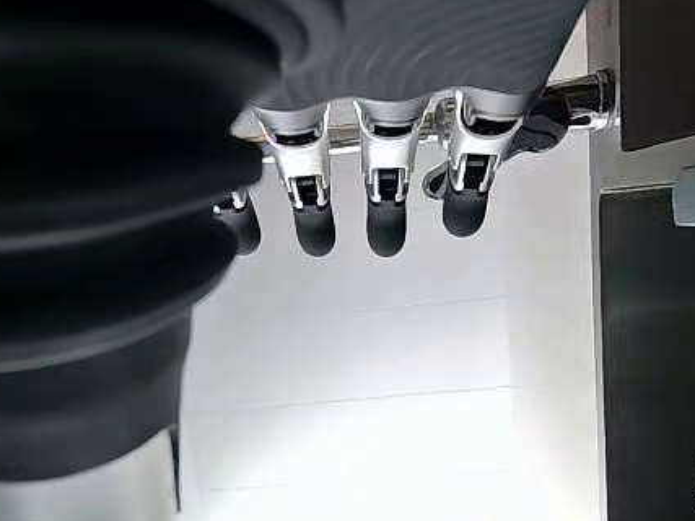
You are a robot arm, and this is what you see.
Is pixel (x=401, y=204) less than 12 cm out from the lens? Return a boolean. false
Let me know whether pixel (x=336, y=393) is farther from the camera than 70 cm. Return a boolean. true
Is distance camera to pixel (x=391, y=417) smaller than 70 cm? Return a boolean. false
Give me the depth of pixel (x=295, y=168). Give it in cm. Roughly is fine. Somewhere near 17 cm.
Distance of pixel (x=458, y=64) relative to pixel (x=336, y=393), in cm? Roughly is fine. Close to 150 cm.
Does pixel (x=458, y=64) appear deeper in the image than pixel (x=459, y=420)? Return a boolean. false
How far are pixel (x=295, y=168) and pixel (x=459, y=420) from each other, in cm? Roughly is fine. Close to 140 cm.
